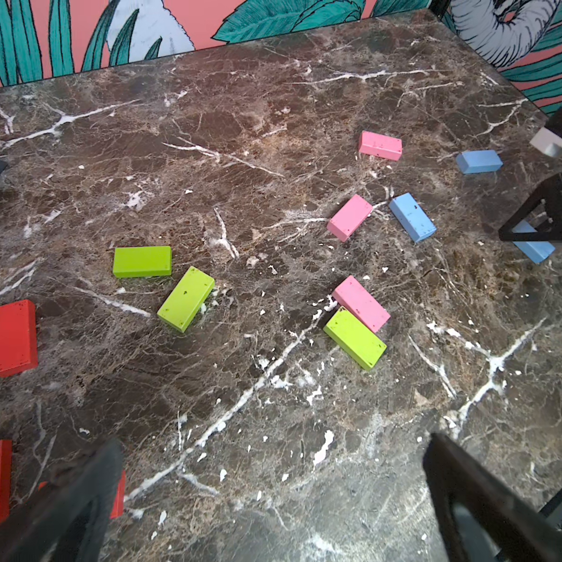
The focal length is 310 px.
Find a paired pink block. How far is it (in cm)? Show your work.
Position in the image: (351, 295)
Edges: (340, 284), (382, 325)
Span in pixels = √((382 − 340)² + (325 − 284)²) = 59 px
True span ≈ 6.1 cm
Depth = focal length × true span / span in pixels = 310 × 6.1 / 59 = 32.1 cm
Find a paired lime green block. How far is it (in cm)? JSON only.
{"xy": [345, 329], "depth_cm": 33.0}
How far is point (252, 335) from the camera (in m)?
0.332
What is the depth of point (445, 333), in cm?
35.9
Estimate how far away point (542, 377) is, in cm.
35.0
